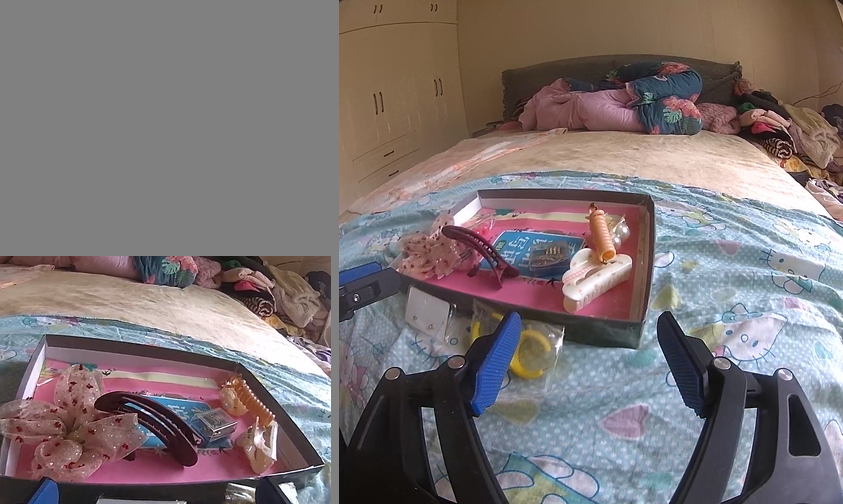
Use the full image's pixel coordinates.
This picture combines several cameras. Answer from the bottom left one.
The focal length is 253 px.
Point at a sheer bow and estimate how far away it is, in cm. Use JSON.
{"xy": [70, 433], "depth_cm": 18.6}
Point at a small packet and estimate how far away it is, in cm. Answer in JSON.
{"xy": [212, 422], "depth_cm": 26.1}
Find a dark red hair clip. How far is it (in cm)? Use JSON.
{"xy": [156, 425], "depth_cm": 21.6}
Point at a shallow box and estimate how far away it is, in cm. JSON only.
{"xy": [156, 494], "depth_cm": 16.5}
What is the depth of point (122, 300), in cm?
66.5
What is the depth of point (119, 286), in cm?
86.3
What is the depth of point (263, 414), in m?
0.269
